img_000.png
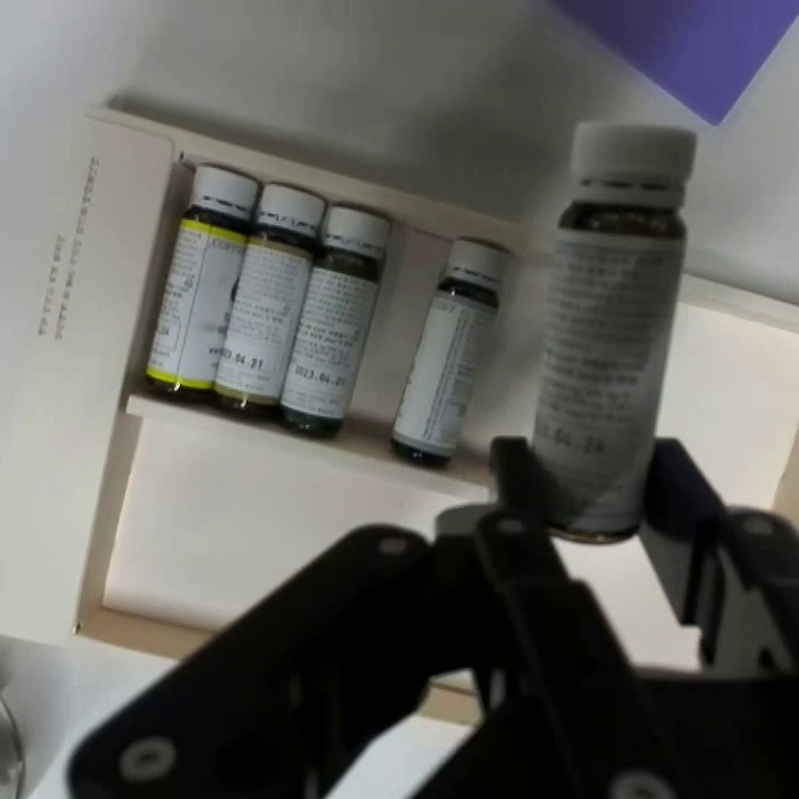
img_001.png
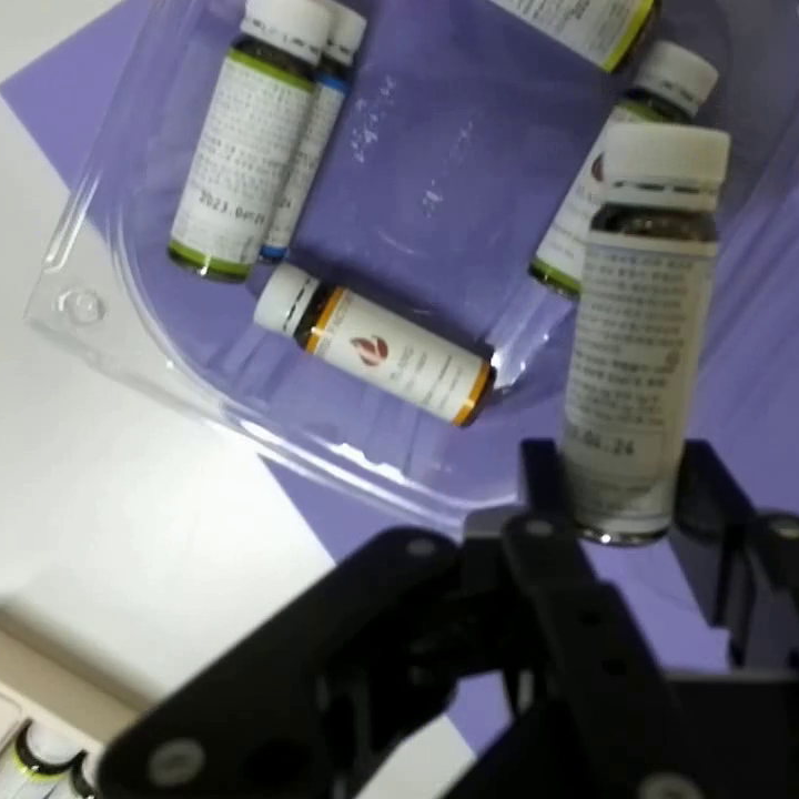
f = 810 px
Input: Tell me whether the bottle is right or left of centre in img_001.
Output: left
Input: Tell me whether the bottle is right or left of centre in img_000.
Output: right
